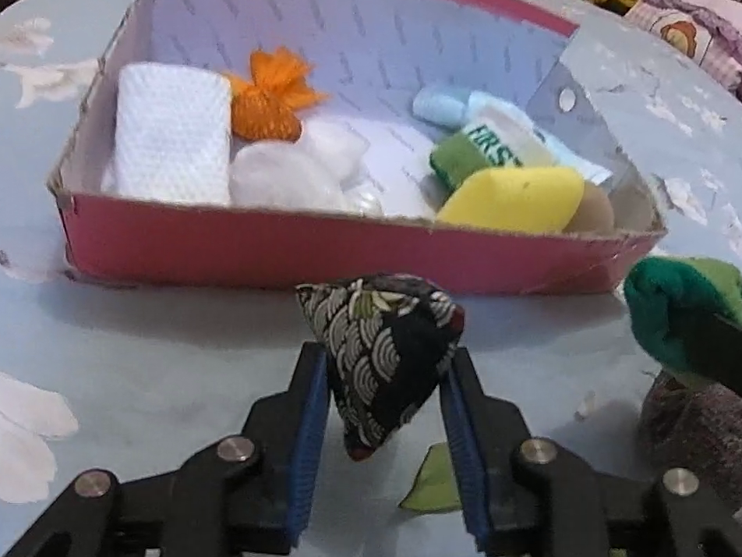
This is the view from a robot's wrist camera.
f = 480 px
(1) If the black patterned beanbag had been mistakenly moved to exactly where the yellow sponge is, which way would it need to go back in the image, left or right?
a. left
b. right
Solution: a
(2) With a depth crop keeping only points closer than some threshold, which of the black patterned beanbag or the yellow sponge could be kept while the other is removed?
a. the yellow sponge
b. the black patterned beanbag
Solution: b
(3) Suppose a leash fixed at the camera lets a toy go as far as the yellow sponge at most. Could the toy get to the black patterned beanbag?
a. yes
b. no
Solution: a
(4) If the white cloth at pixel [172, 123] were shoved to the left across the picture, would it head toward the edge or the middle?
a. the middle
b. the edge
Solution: b
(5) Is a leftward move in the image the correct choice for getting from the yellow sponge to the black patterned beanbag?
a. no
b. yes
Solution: b
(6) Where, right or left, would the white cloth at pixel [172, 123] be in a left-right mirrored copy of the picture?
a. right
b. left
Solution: a
